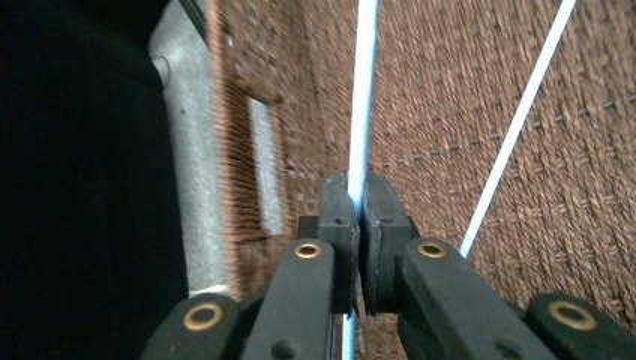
Query: I'd like to know the distance between the point at [50, 84] and the point at [411, 81].
A) 44.4 cm
B) 95.2 cm
Result: B)
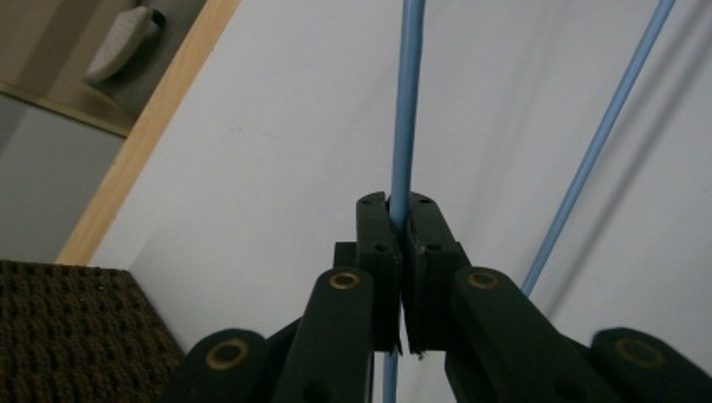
Query: I'd like to know the distance between the point at [15, 121] and the point at [64, 193].
A) 25.8 cm
B) 133.1 cm
C) 44.5 cm
D) 77.0 cm
Result: A)
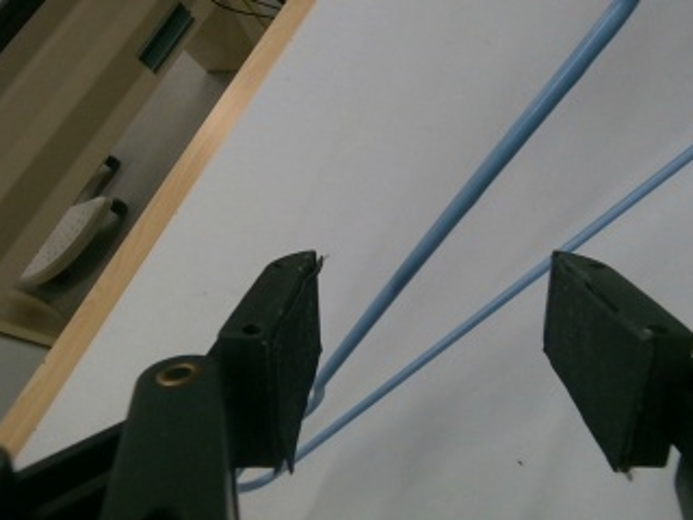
Query: I'd like to know the distance between the point at [57, 202] and the point at [438, 98].
A) 186.2 cm
B) 127.0 cm
Result: B)
